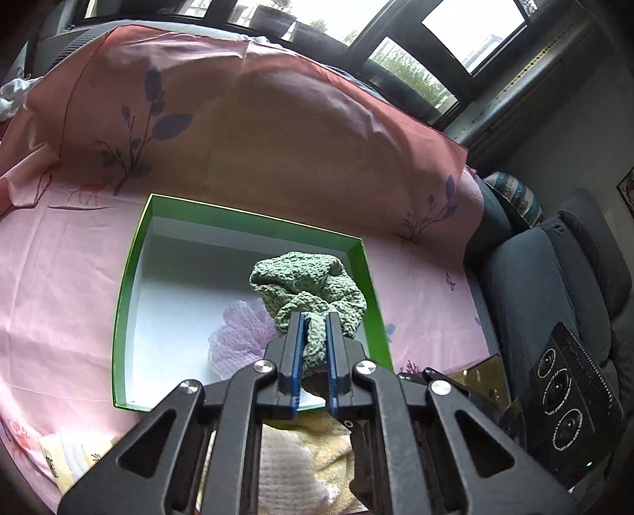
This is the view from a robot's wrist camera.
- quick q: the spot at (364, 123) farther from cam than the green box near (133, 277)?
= yes
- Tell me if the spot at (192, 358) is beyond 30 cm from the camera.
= no
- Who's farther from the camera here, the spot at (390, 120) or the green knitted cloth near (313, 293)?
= spot at (390, 120)
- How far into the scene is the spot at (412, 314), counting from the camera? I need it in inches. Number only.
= 16
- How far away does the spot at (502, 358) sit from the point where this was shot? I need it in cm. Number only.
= 61
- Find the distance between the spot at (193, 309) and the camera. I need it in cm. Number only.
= 24
